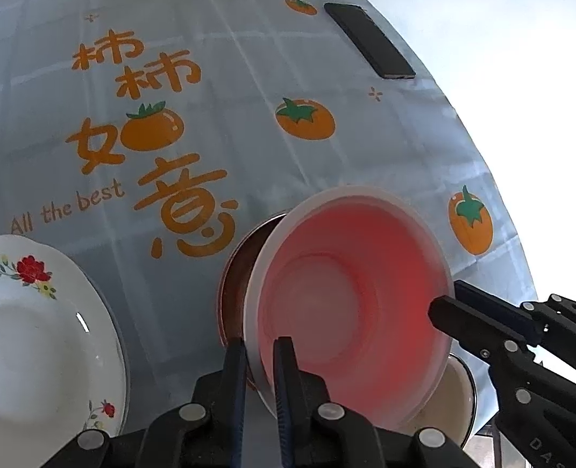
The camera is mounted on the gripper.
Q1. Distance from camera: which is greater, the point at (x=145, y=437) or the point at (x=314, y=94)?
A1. the point at (x=314, y=94)

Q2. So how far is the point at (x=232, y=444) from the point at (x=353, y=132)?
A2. roughly 32.1 centimeters

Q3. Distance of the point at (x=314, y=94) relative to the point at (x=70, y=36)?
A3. roughly 29.5 centimeters

